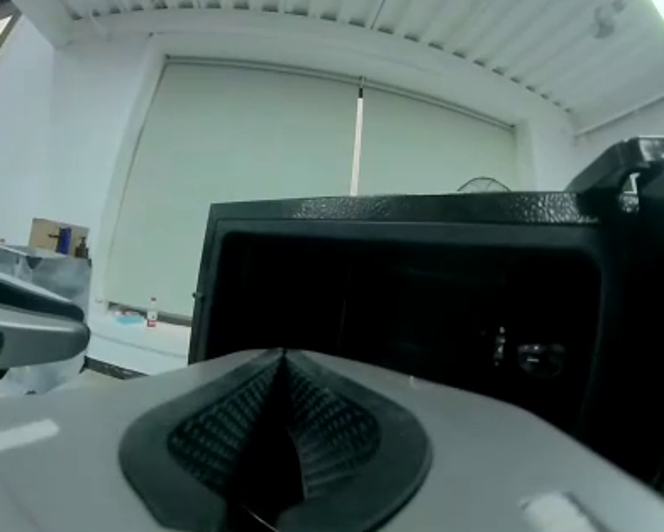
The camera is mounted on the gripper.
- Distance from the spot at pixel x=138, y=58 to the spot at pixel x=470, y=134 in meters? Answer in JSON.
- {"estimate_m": 3.07}
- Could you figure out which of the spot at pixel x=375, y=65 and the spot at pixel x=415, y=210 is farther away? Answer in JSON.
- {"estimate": "spot at pixel x=375, y=65"}
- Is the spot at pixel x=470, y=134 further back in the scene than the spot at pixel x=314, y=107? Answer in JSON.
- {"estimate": true}
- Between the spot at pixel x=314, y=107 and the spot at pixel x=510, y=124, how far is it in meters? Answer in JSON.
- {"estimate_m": 2.18}
